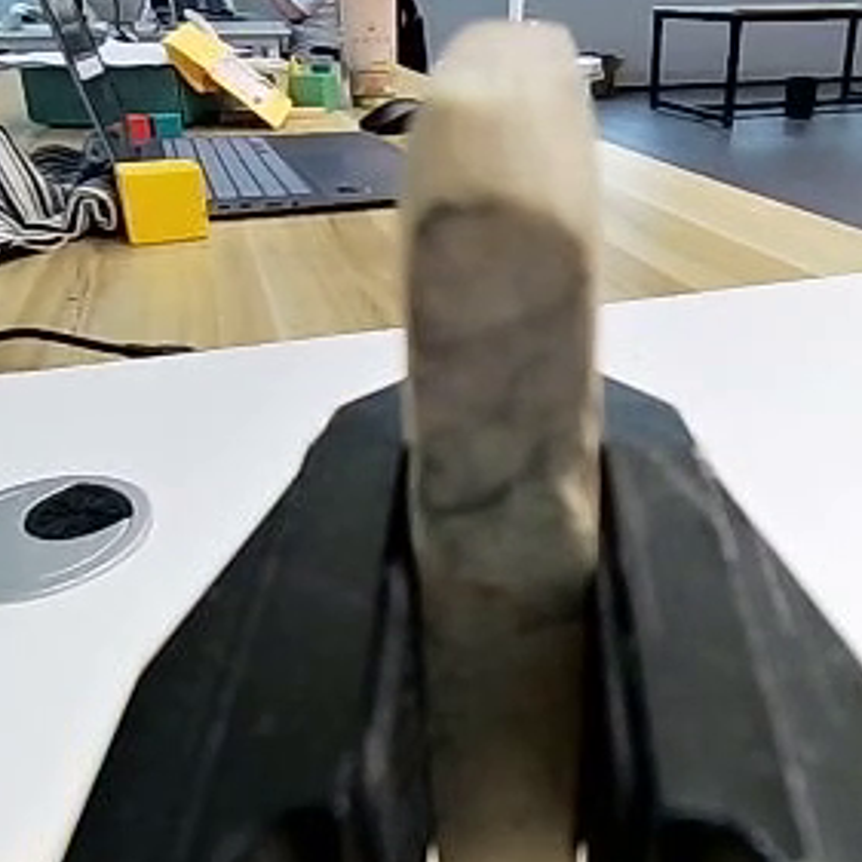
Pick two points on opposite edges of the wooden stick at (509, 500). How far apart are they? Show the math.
Real span ~ 1.3 cm
Opposite edges: (413, 502), (597, 500)
Span in pixels = sqrt((597 - 413)**2 + (502 - 500)**2) = 184 px
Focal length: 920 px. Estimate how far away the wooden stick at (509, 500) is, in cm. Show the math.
Depth = focal length * real span / span in pixels = 920 * 1.3 / 184 = 6.5 cm
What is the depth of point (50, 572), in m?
0.202
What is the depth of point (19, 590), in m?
0.197
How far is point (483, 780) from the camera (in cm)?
7.2
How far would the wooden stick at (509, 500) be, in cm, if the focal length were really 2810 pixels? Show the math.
Depth = focal length * real span / span in pixels = 2810 * 1.3 / 184 = 19.9 cm
